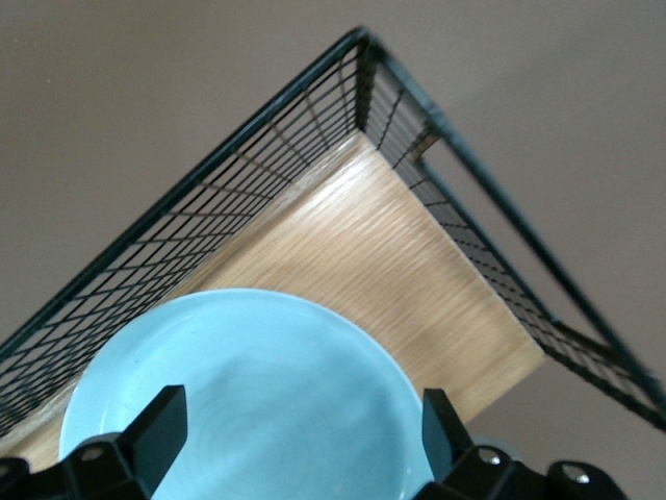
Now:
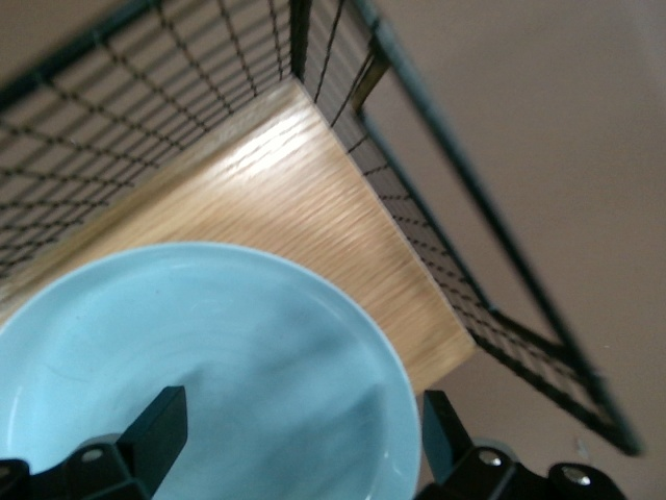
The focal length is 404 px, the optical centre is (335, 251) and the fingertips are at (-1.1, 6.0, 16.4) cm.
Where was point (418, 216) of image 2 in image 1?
[477, 242]
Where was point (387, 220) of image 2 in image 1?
[450, 244]
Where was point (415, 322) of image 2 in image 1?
[484, 335]
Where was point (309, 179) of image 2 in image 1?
[377, 215]
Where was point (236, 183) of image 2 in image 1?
[316, 224]
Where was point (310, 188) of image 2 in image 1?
[379, 222]
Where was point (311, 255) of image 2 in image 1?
[384, 280]
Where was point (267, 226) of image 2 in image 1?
[345, 258]
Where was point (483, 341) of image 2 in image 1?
[551, 349]
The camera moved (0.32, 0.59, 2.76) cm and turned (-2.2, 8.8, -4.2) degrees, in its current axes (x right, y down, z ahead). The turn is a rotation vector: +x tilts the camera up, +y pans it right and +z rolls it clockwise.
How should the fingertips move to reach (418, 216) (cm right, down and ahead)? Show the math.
In image 1: (477, 242)
Lens distortion: small
Without the rotation = (477, 242) rotated by (2.2, -8.8, 4.2) degrees = (411, 235)
Shift in y = 235 - 216 = 19 px
Pixels from centre = 235 - 251 = -16 px
Depth = (focal length · move down - pixels from centre · move ahead) / shift = (404 · 0.59 - (-16) · 2.76) / 19 = (238.36 - (-44.16)) / 19 = 282.52 / 19 = 14.9 cm
Right of the camera = (x - centre x) · depth / focal length = (418 - 335) · 14.9 / 404 = 3.1 cm
Down from the camera = (y - centre y) · depth / focal length = (216 - 251) · 14.9 / 404 = -1.3 cm
From the fingertips = (right, down, depth) - fingertips = (3.1, -1.3, 14.9) - (-1.1, 6.0, 16.4) = (4.2, -7.3, -1.5) cm
Between the fingers? no
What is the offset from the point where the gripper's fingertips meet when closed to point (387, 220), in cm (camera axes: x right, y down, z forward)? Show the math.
In image 1: (450, 244)
Lens distortion: small
Without the rotation = (450, 244) rotated by (2.2, -8.8, 4.2) degrees = (386, 235)
Shift in y = 235 - 220 = 15 px
Pixels from centre = 235 - 251 = -16 px
Depth = (focal length · move down - pixels from centre · move ahead) / shift = (404 · 0.59 - (-16) · 2.76) / 15 = (238.36 - (-44.16)) / 15 = 282.52 / 15 = 18.8 cm
Right of the camera = (x - centre x) · depth / focal length = (387 - 335) · 18.8 / 404 = 2.4 cm
Down from the camera = (y - centre y) · depth / focal length = (220 - 251) · 18.8 / 404 = -1.4 cm
From the fingertips = (right, down, depth) - fingertips = (2.4, -1.4, 18.8) - (-1.1, 6.0, 16.4) = (3.5, -7.4, 2.4) cm
Between the fingers? no
